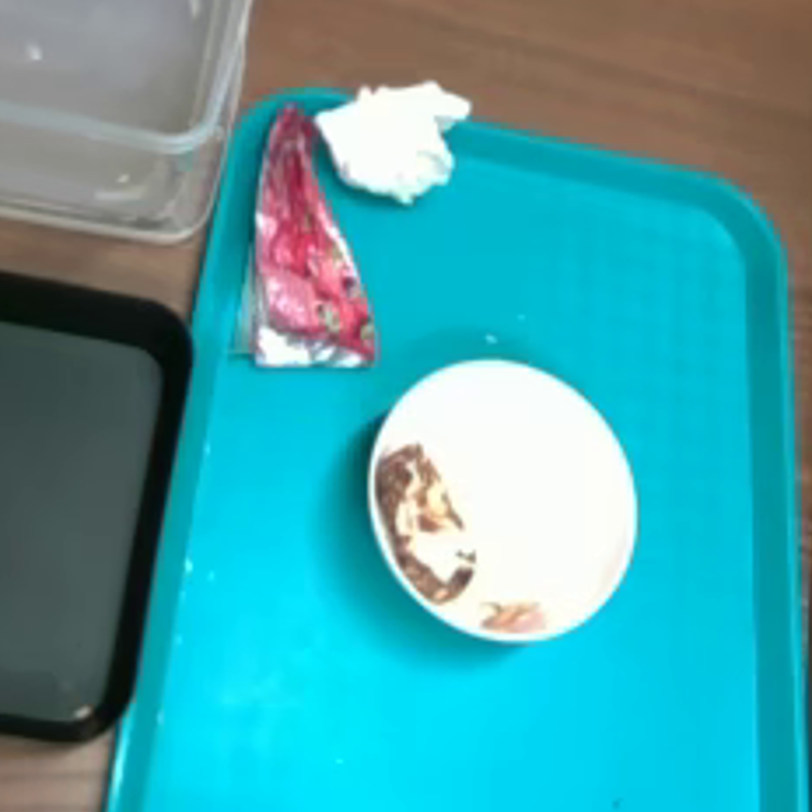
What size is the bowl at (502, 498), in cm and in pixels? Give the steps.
Real span ≈ 12.2 cm
Opposite edges: (502, 362), (502, 642)
Span in the image = 642 - 362 = 280 px
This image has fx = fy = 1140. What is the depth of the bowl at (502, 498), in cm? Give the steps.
Distance from the camera = focal length × real span / span in the image = 1140 × 12.2 / 280 = 49.7 cm
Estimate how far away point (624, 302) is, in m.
0.591
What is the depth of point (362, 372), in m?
0.547
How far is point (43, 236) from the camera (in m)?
0.544
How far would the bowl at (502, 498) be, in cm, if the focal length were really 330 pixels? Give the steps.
Distance from the camera = focal length × real span / span in the image = 330 × 12.2 / 280 = 14.4 cm
